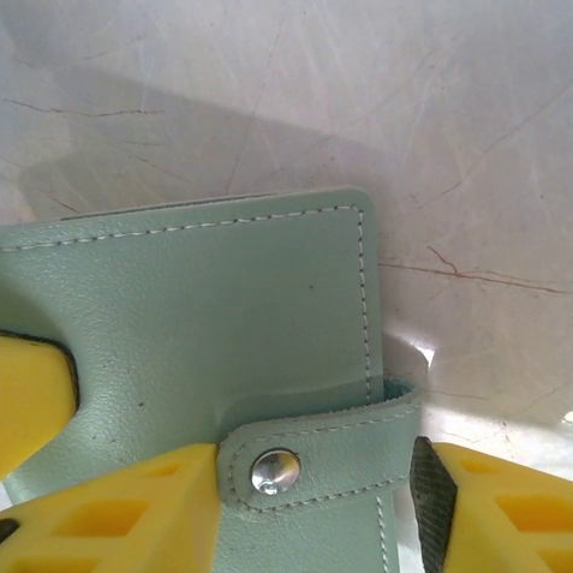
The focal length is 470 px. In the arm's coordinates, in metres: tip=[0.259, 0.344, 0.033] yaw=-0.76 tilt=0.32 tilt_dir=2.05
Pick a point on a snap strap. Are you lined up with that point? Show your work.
Snap strap: pixel (330, 463)
Going straight down, the gripper lands at: (320, 467)
Error right in the image ~ 0.001 m
Error up in the image ~ 0.001 m
Image right, in the arm's axes = (cos(yaw), sin(yaw)) = (cos(-0.76), sin(-0.76)) = (0.725, -0.689)
Image up, in the arm's axes = (-sin(yaw), cos(yaw)) = (0.689, 0.725)
Move = error right * image right + error up * image up = 0.001 * (0.725, -0.689) + 0.001 * (0.689, 0.725) = (0.001, 0.000) m
Target = tip + move = (0.259, 0.344) + (0.001, 0.000) = (0.260, 0.344) m
Length of the move = sqrt(0.001**2 + 0.000**2) = 0.001 m
Lined up (within 0.02 m)? 0.001 < 0.02, so yes
